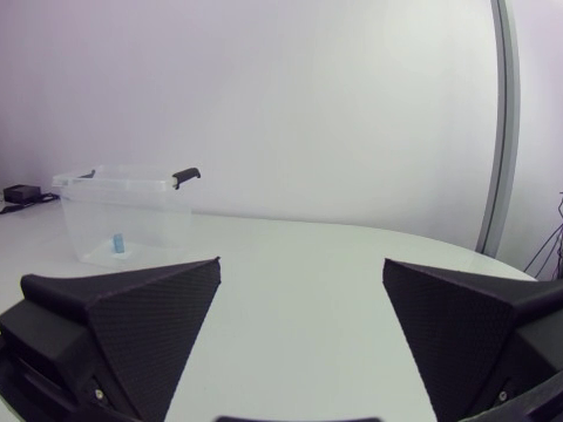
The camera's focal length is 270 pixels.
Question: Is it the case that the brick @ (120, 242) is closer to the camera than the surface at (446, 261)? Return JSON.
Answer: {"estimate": true}

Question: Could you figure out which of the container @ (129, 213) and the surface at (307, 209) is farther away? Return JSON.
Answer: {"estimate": "surface at (307, 209)"}

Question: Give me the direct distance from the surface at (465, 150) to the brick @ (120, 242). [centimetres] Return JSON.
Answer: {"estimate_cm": 99.0}

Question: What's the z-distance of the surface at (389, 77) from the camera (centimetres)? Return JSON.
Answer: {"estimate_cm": 68.4}

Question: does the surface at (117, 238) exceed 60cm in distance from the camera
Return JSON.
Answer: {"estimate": false}

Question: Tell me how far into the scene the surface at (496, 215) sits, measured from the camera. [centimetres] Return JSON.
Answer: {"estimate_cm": 53.8}

